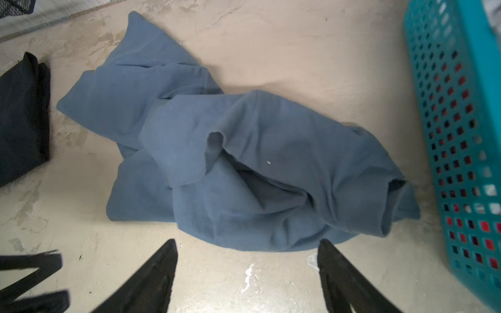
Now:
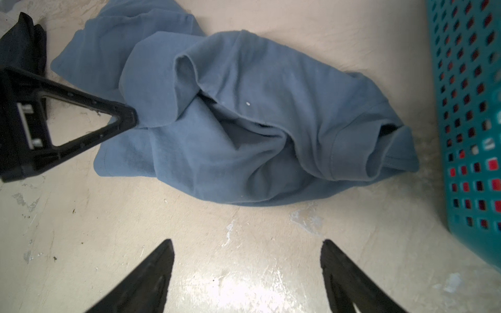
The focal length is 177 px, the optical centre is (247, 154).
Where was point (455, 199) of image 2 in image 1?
[454, 246]
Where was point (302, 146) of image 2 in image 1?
[320, 201]
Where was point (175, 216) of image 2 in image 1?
[192, 261]
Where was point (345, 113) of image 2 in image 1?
[354, 167]
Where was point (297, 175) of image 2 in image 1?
[313, 223]
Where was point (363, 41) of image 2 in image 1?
[361, 97]
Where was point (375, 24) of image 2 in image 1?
[370, 82]
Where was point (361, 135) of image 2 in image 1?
[372, 192]
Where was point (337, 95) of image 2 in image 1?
[345, 150]
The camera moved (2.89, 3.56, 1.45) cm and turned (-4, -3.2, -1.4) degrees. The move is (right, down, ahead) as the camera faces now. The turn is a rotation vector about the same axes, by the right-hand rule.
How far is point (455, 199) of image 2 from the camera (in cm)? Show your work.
In image 1: (454, 246)
Lens distortion: small, but non-square pixels can throw off triangulation
Estimated depth ~ 13.1 cm
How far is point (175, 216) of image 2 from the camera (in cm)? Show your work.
In image 1: (192, 261)
Lens distortion: small, but non-square pixels can throw off triangulation
Estimated depth ~ 21.2 cm
